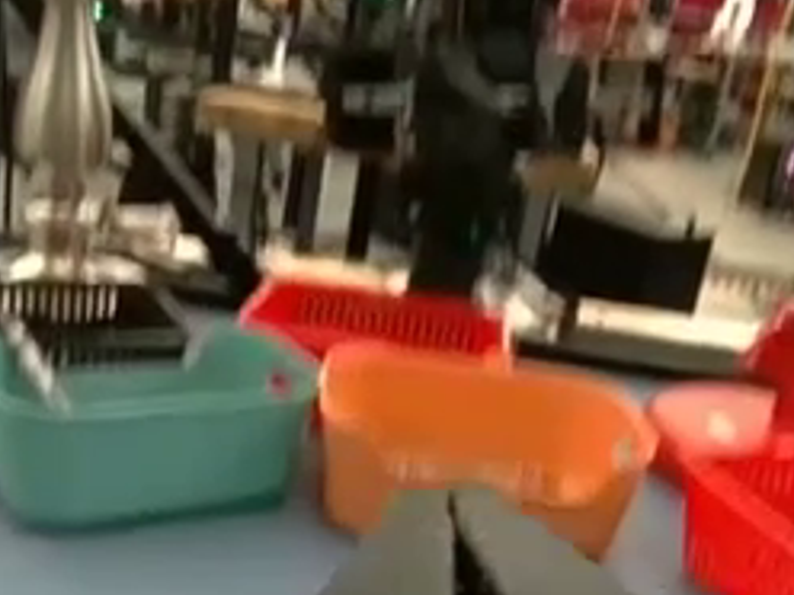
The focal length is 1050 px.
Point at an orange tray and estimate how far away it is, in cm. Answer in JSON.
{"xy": [440, 420], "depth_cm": 55.7}
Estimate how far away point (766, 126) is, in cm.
352.1
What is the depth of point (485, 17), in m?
0.59
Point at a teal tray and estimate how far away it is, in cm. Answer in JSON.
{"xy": [168, 439], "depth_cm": 45.0}
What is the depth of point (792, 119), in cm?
350.1
